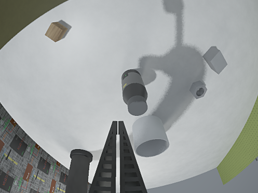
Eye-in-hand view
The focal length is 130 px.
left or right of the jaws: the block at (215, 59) right
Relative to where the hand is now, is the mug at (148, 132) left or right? right
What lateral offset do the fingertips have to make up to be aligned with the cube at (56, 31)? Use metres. 0.106 left
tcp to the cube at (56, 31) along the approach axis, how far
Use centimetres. 11.7
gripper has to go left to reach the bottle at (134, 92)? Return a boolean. False
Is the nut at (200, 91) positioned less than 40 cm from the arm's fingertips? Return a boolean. True
